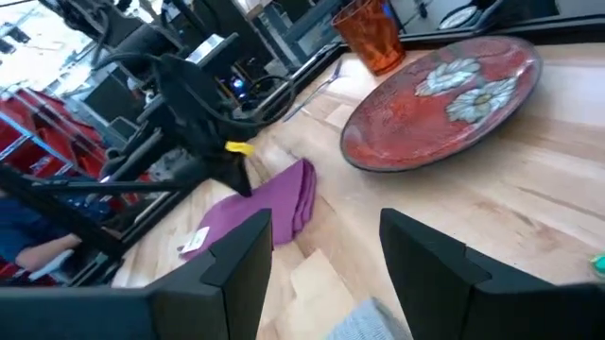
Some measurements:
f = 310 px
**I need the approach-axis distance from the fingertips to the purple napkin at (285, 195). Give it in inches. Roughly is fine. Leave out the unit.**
11

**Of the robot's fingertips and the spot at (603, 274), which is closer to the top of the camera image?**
the robot's fingertips

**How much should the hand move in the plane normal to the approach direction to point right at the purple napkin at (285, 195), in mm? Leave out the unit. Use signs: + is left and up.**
+32, -124

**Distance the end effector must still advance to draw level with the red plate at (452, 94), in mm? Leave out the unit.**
256

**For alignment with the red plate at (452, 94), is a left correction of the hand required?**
no

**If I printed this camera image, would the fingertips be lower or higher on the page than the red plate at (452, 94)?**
lower

